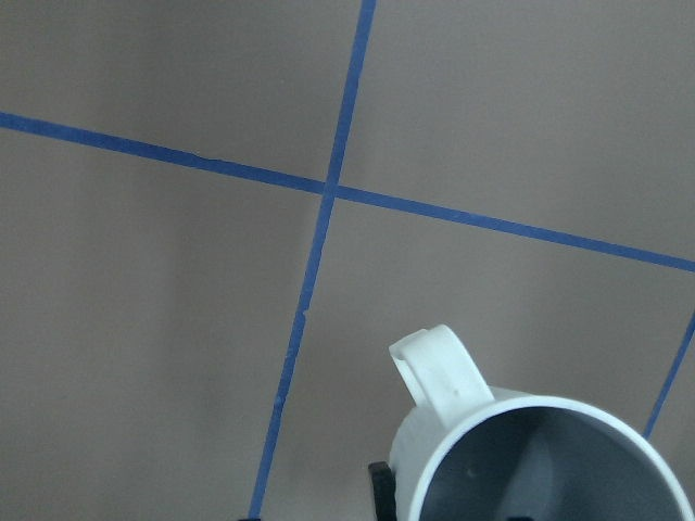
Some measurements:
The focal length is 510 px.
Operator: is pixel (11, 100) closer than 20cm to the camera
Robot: no
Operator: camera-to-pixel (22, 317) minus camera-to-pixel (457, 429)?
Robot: approximately 20.2cm
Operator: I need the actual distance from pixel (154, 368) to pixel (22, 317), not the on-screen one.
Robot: approximately 10.2cm
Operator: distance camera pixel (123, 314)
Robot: approximately 38.6cm
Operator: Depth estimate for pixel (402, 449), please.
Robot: approximately 18.7cm
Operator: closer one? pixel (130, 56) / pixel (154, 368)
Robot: pixel (130, 56)
